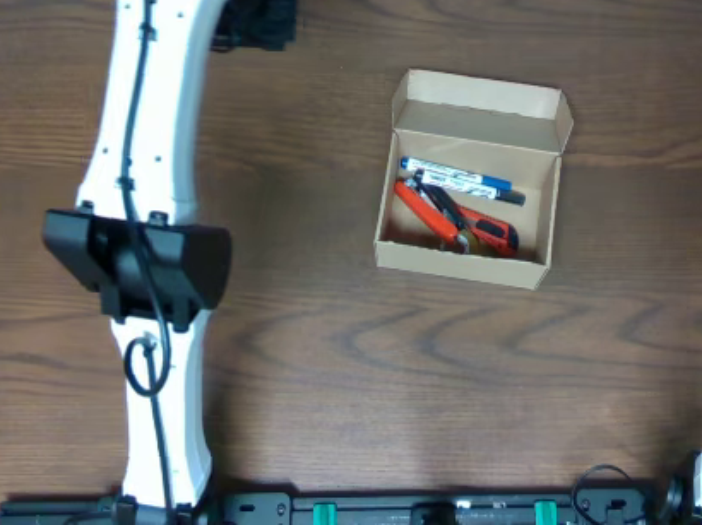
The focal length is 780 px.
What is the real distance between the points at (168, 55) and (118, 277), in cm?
16.8
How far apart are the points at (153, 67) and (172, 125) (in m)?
0.038
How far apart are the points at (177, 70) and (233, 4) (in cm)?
14.3
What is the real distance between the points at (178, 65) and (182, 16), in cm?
3.2
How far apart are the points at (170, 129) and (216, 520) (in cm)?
40.4
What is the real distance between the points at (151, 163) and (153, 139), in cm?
1.5
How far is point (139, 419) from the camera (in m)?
0.624
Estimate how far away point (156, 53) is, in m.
0.499
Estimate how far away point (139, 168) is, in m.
0.500
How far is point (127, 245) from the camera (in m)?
0.561
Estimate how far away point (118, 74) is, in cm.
50.2
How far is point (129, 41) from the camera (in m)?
0.501
